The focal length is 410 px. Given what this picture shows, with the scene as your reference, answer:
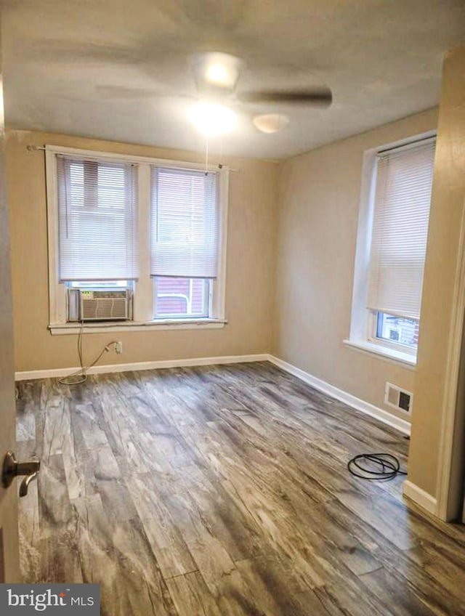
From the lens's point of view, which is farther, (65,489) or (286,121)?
(286,121)

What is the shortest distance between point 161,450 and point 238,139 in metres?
2.91

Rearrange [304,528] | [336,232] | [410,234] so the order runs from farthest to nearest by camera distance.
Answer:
[336,232] → [410,234] → [304,528]

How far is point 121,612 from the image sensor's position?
5.10ft

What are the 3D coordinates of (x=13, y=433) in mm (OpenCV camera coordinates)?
(-481, 275, 906)

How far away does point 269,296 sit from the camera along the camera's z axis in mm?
5227

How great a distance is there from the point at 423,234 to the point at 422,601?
7.89ft

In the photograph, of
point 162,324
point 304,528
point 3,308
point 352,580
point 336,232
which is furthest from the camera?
point 162,324

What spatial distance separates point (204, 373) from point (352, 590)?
308cm

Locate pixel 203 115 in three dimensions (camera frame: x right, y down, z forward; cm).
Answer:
(-23, -154, 332)

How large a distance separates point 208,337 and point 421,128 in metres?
3.07

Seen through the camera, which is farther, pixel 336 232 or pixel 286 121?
pixel 336 232

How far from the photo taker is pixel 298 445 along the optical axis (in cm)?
297

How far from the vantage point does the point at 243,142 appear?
411 centimetres

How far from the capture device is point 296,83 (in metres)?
2.69

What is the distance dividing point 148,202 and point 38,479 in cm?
299

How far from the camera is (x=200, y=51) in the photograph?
7.39 feet

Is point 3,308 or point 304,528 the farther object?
point 304,528

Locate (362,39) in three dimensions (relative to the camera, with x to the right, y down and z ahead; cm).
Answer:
(66, -136, 209)

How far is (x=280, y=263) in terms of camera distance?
504 centimetres

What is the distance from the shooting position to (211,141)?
4.14m

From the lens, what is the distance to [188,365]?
16.1 ft

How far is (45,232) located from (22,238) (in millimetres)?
216
